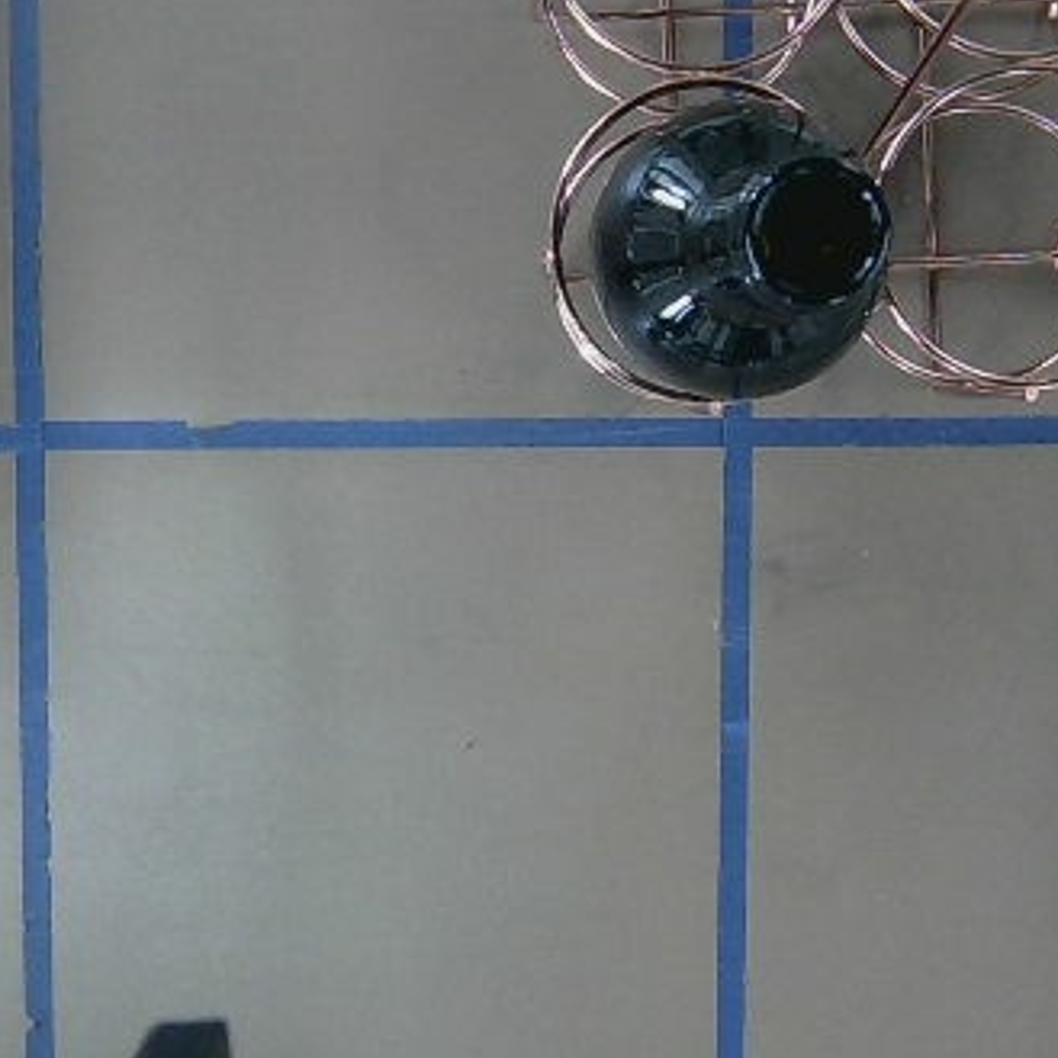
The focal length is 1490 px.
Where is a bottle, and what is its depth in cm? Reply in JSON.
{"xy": [741, 229], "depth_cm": 26.1}
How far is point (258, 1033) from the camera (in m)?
0.525
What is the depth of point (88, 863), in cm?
52.1
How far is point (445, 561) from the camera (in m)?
0.514
